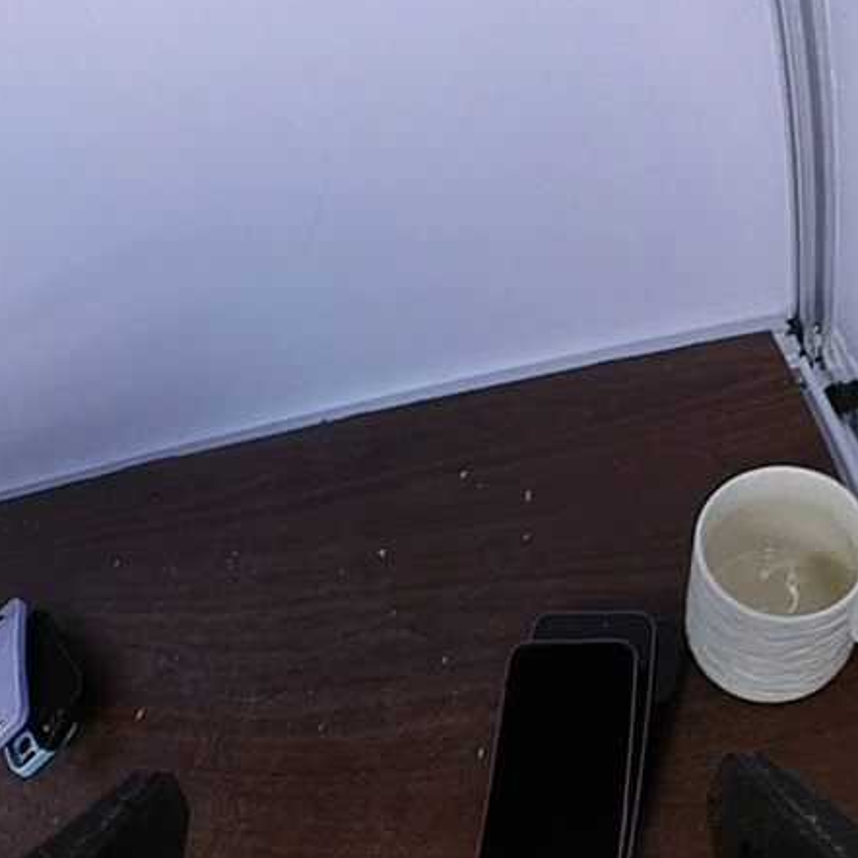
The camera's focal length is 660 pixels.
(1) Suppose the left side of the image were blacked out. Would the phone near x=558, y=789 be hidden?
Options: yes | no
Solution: no
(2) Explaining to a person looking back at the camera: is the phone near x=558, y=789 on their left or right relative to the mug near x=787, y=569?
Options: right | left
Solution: right
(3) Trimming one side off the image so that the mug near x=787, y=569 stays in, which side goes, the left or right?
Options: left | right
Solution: left
